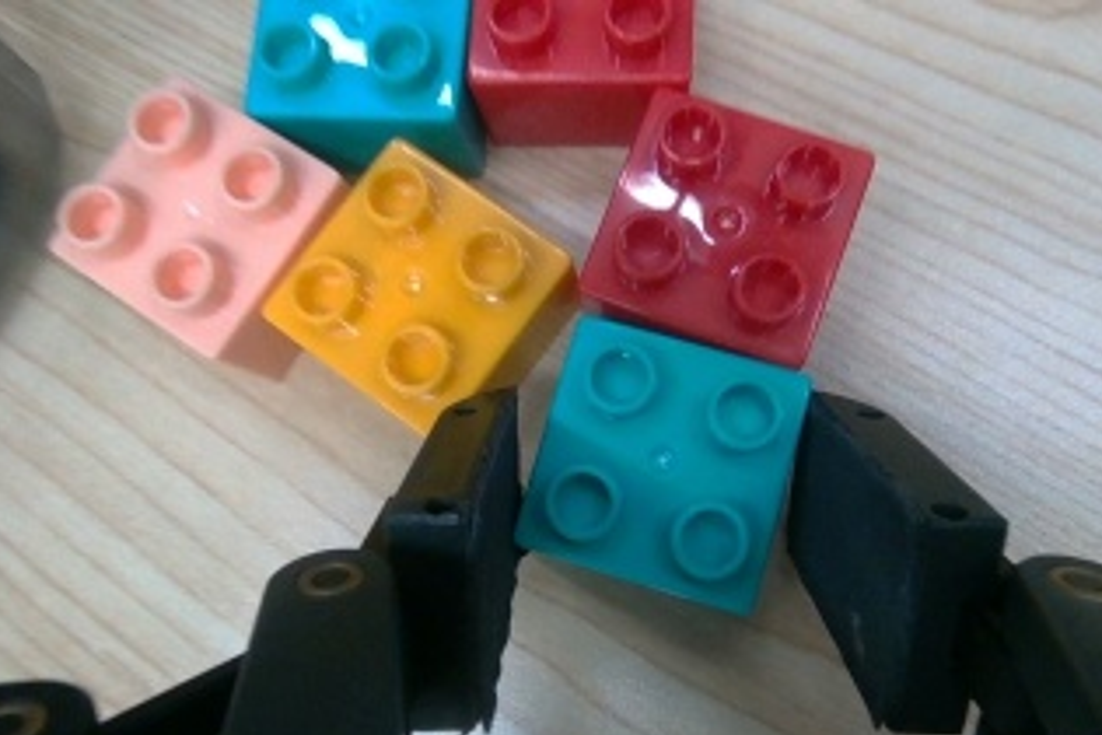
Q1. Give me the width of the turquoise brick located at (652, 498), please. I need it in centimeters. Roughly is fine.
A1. 3

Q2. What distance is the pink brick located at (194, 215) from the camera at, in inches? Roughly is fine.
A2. 4

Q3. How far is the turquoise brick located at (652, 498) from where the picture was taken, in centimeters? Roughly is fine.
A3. 9

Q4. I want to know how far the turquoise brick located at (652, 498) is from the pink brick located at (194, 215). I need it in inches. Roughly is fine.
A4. 3

